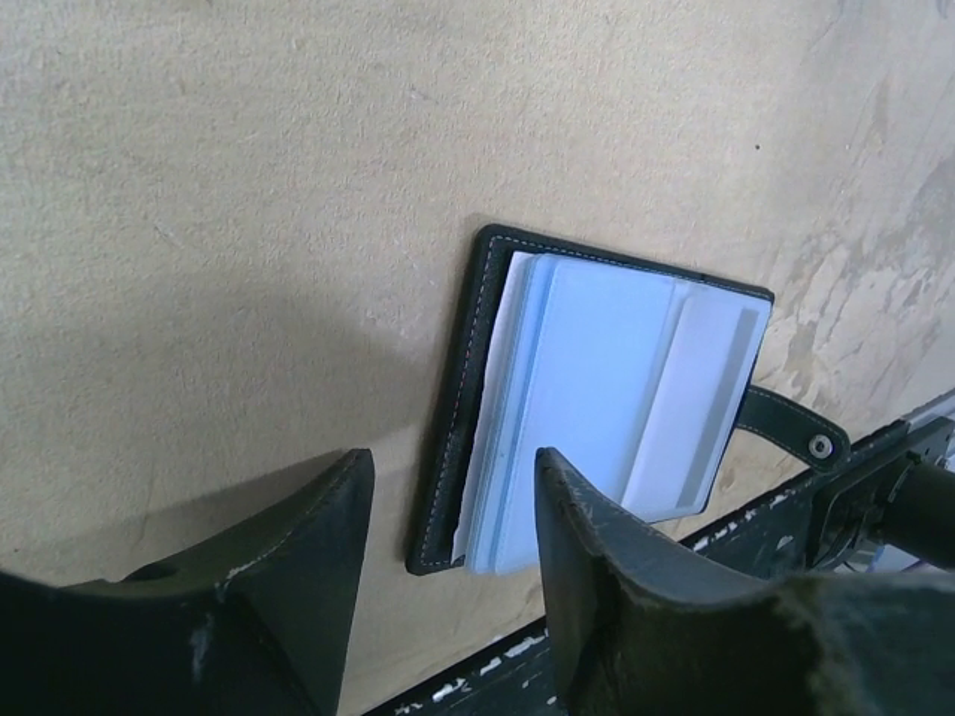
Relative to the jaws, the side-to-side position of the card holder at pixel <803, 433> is 14.3 cm to the right.
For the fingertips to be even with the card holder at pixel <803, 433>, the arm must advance 5.9 cm.
